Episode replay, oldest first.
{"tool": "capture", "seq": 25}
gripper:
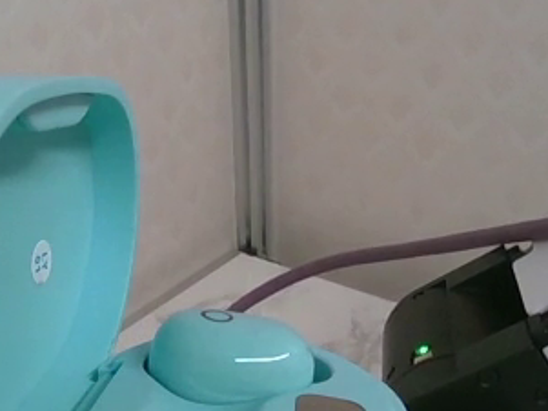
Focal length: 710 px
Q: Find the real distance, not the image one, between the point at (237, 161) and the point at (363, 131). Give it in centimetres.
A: 16.4
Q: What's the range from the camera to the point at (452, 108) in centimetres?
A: 73.6
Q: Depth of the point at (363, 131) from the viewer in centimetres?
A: 80.0
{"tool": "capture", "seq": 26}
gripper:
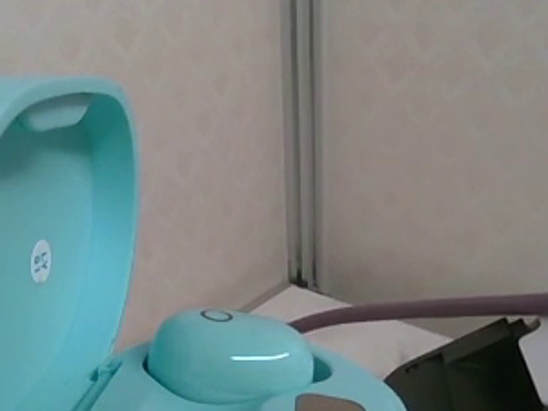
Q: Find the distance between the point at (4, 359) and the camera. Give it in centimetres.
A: 7.8
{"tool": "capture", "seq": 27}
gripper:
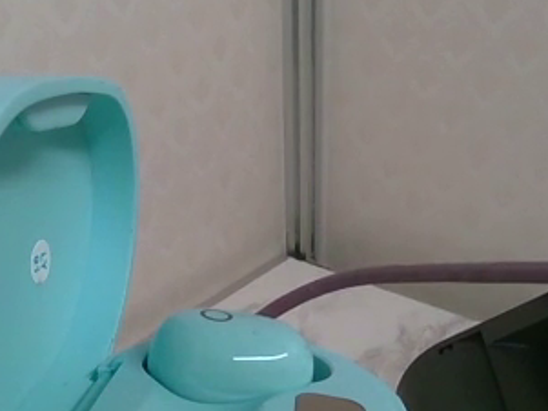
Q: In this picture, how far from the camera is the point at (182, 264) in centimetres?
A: 77.9
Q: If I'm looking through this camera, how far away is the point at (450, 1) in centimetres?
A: 73.4
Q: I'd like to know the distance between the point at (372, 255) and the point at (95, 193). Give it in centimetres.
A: 80.9
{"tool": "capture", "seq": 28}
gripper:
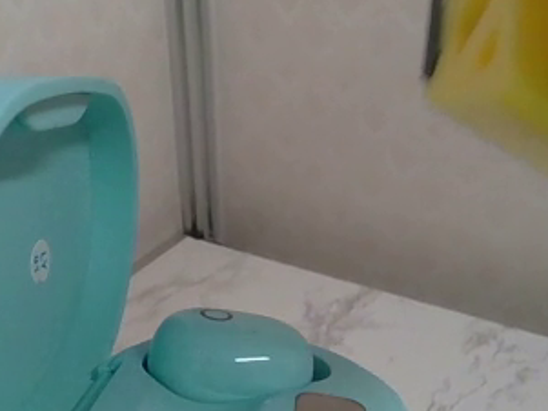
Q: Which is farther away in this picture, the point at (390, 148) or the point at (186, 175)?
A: point at (186, 175)
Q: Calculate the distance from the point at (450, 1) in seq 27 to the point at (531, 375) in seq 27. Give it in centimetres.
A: 60.3
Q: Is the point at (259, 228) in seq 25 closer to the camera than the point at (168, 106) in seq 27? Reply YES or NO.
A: NO
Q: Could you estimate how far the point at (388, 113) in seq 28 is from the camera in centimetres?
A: 72.6
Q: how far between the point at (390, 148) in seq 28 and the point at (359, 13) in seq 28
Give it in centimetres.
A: 13.4
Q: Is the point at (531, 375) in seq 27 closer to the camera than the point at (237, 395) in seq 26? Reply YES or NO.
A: NO
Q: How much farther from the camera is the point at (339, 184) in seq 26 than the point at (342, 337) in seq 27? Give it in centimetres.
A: 16.7
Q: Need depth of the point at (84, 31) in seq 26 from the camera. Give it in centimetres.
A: 60.8
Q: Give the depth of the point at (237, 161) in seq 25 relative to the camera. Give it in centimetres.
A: 87.8
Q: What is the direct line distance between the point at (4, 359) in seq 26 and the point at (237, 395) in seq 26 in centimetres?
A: 2.8
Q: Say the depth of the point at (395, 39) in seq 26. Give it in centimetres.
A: 78.5
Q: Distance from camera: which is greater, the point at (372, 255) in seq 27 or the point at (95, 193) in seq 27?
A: point at (372, 255) in seq 27
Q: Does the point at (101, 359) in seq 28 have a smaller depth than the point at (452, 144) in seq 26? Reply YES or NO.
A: YES
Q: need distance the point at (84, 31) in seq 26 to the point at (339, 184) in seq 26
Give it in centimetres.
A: 38.9
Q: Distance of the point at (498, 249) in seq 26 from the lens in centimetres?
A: 78.4
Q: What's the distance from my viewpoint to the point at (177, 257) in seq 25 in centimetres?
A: 82.6
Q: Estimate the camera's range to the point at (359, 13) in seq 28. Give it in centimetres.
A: 70.3
